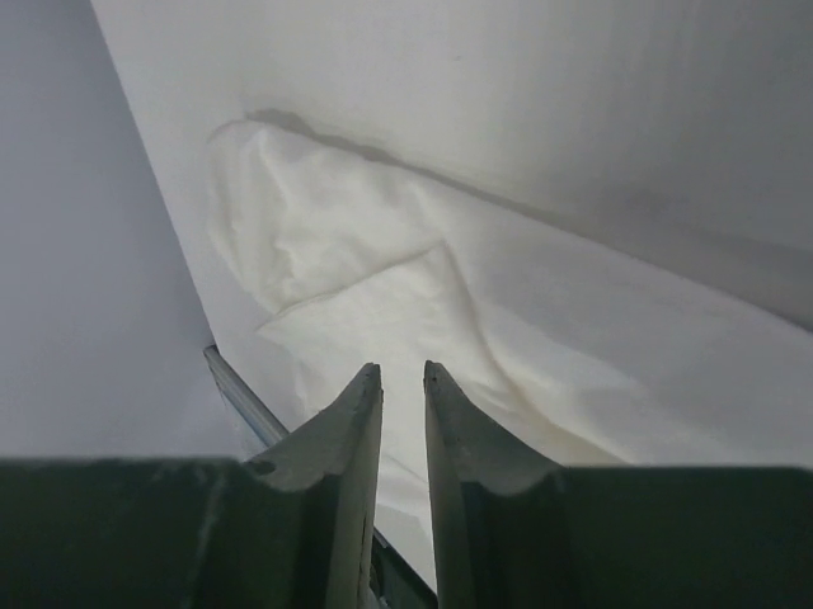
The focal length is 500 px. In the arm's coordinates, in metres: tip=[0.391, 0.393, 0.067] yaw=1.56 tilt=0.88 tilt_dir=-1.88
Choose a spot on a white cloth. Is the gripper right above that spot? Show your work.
White cloth: at (602, 355)
Going straight down, the gripper lands at: (514, 302)
Error right in the image ≈ 0.035 m
Error up in the image ≈ -0.002 m
Image right, in the arm's axes = (cos(yaw), sin(yaw)) = (cos(1.56), sin(1.56)) = (0.011, 1.000)
Image up, in the arm's axes = (-sin(yaw), cos(yaw)) = (-1.000, 0.011)
Move = error right · image right + error up · image up = 0.035 · (0.011, 1.000) + (-0.002) · (-1.000, 0.011) = (0.002, 0.035) m
New position = tip + move = (0.391, 0.393) + (0.002, 0.035) = (0.393, 0.428) m
Distance to move = √(0.002² + 0.035²) = 0.035 m
Lined up (within 0.02 m)? 0.035 ≥ 0.02, so no
